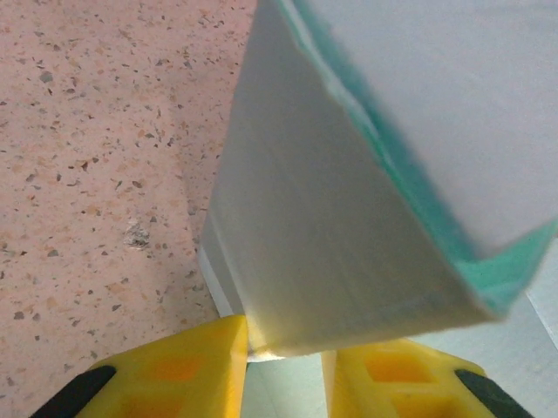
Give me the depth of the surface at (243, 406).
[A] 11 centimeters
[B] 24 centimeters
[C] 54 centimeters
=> A
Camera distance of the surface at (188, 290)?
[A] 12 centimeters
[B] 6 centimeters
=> A
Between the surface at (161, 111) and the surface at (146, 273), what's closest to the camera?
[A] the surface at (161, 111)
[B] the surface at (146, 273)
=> B
